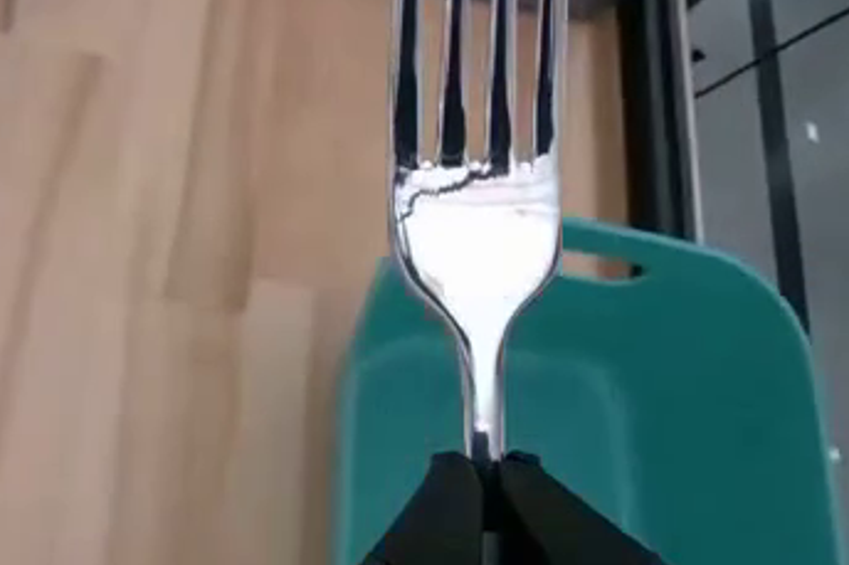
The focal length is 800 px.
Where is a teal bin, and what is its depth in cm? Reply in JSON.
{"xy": [662, 405], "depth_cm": 28.8}
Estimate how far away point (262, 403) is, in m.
0.257
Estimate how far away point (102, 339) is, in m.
0.243
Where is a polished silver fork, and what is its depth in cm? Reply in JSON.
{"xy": [477, 206], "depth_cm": 11.4}
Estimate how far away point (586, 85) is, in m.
0.347
